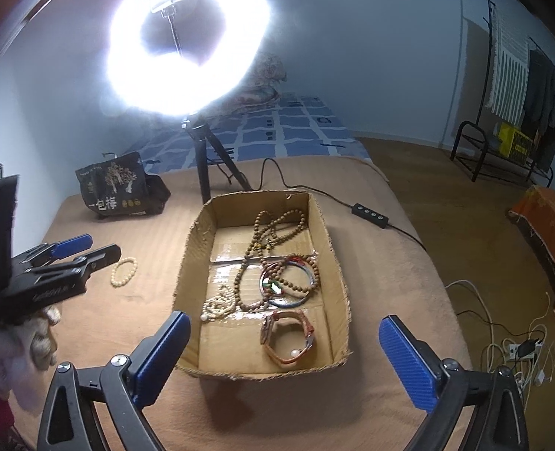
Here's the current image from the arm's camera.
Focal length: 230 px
Of the pair point 369,212 and point 360,79, the one farther out is point 360,79.
The nearer to the camera, of point 283,218 and point 449,125, is point 283,218.
Of point 270,320 and point 167,257, the shallower in depth is point 270,320.
The camera sees point 271,364 at a depth of 21 centimeters.
